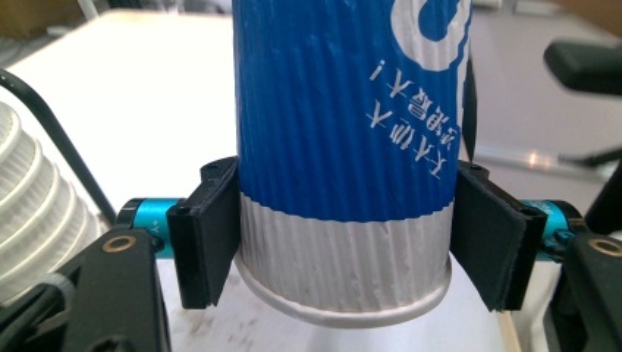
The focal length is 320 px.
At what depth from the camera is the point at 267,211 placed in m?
0.077

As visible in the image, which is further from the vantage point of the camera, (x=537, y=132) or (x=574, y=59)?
(x=537, y=132)

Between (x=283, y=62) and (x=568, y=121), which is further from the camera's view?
(x=568, y=121)

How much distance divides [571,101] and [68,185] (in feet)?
6.169

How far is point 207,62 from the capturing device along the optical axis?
1.351ft

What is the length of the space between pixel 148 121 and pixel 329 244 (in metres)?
0.309

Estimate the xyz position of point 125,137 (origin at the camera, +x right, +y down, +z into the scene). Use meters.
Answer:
(-0.177, -0.037, 0.302)

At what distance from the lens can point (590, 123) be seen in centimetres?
133.0

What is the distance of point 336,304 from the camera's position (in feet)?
0.251

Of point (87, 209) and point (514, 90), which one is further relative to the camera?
point (514, 90)

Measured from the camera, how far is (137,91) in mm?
359

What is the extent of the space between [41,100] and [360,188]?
149 millimetres

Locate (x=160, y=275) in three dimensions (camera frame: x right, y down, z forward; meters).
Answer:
(-0.099, 0.065, 0.208)

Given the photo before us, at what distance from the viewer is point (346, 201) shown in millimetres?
70

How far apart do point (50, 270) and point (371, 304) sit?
0.504 feet

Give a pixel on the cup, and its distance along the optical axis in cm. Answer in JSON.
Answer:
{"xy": [345, 147], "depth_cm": 6.7}

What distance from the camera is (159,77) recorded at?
382mm

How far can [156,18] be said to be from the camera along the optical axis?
1.706 feet
